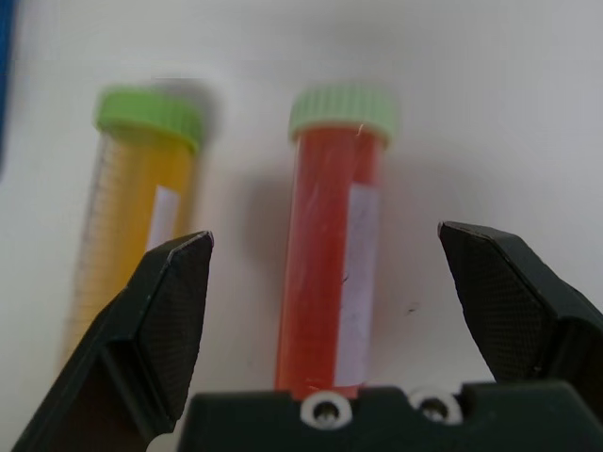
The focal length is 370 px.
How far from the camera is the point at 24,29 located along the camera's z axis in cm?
15.7

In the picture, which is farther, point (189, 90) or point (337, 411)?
point (189, 90)

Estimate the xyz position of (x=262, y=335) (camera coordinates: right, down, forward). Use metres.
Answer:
(-0.011, 0.037, 0.127)

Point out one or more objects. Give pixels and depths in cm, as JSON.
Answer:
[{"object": "red-orange tube", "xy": [332, 263], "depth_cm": 10.9}]

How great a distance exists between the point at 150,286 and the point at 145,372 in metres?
0.015

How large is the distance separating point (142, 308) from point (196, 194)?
8.2 cm

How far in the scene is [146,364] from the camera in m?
0.064

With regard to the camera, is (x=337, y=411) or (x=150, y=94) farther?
(x=150, y=94)

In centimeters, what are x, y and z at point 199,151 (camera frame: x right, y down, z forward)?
(-3.6, -2.9, 14.4)

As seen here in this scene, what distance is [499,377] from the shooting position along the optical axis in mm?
77

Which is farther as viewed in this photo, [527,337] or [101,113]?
[101,113]

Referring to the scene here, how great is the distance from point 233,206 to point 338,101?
0.053 meters

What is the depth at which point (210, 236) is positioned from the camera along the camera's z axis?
0.107m

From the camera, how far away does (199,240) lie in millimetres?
95

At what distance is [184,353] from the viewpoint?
79 millimetres

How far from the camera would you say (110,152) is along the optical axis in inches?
4.99

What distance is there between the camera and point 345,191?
11.1 centimetres
